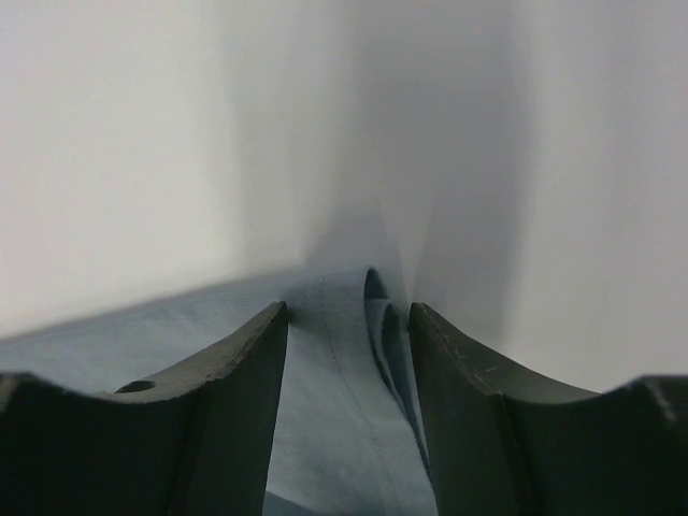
What is the distance between the cloth at (333,409) and pixel (215,363), measured point to point?
A: 92 mm
B: 52 mm
C: 29 mm
Answer: A
What's the distance from my viewpoint to the cloth at (333,409)?
A: 171 mm
B: 373 mm
C: 811 mm
Answer: A
Is the camera closer to pixel (614,302) than to pixel (218,416)?
A: No
B: Yes
Answer: A
I'd like to know which is nearer the camera: pixel (180,472) or pixel (208,163).
A: pixel (180,472)
B: pixel (208,163)
Answer: A
How far from the camera would you say pixel (34,355) is?
A: 70 mm
B: 126 mm
C: 227 mm
D: 39 mm
Answer: C
I need the actual distance from pixel (208,163) to pixel (282,244), not the on-screen one.
A: 48 mm
B: 22 mm
C: 10 mm
D: 106 mm
Answer: A
Find which of pixel (215,363) and pixel (282,244) lies farther from the camera.
A: pixel (215,363)
B: pixel (282,244)
Answer: B
